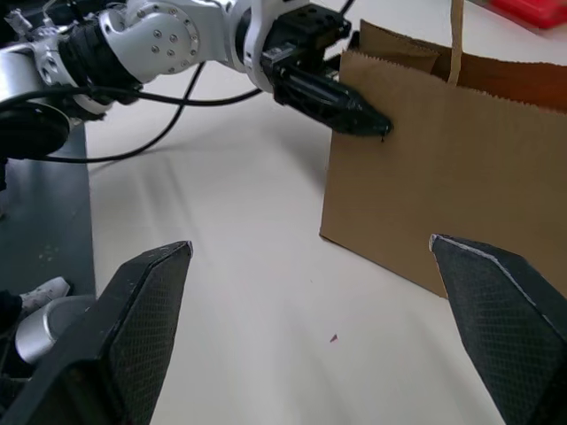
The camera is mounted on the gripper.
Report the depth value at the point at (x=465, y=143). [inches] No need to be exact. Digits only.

7

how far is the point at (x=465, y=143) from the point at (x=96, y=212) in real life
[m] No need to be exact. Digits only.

0.31

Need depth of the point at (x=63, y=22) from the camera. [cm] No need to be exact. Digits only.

26

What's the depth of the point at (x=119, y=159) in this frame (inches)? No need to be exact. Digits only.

14

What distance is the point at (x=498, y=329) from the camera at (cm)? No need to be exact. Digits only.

7

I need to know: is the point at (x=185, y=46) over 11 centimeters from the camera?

Yes

